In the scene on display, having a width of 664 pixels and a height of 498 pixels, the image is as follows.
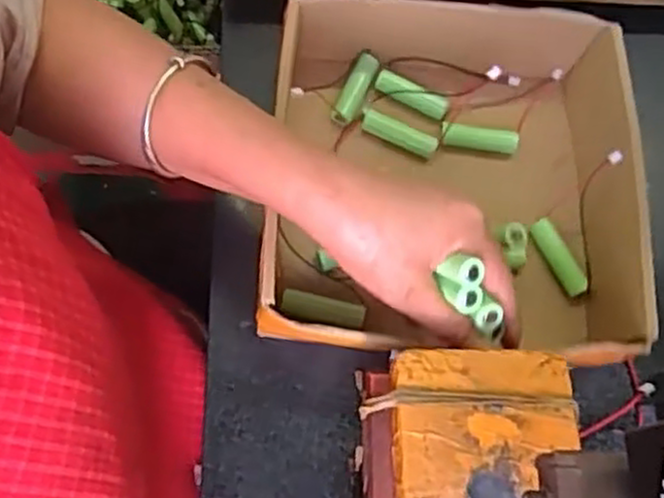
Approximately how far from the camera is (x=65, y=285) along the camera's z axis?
286mm

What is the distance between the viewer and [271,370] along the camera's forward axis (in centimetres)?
44.1

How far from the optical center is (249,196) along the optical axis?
371 mm

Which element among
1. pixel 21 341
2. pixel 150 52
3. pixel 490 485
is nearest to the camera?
pixel 21 341

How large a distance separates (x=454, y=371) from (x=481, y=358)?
0.048 feet

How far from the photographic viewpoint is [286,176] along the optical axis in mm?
353

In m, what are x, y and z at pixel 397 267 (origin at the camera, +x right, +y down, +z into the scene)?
(0.030, 0.008, 0.355)

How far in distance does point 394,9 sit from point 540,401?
0.812ft

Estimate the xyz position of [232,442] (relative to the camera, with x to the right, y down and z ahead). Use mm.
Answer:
(-56, 105, 424)

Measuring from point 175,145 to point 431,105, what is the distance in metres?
0.19

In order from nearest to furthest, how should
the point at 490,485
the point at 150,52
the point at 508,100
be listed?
the point at 490,485 < the point at 150,52 < the point at 508,100

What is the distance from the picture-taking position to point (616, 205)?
45.3 cm

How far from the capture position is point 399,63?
50.3cm

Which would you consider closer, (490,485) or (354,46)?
(490,485)

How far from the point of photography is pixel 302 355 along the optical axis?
17.50 inches

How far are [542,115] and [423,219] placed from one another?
7.58 inches

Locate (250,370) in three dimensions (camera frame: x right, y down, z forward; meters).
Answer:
(-0.047, 0.069, 0.439)

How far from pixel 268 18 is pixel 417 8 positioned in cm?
11.0

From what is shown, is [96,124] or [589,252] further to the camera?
[589,252]

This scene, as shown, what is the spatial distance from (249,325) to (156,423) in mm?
78

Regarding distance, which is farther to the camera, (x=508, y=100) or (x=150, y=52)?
(x=508, y=100)

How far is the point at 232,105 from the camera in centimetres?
37.0

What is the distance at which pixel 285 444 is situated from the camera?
0.43 metres
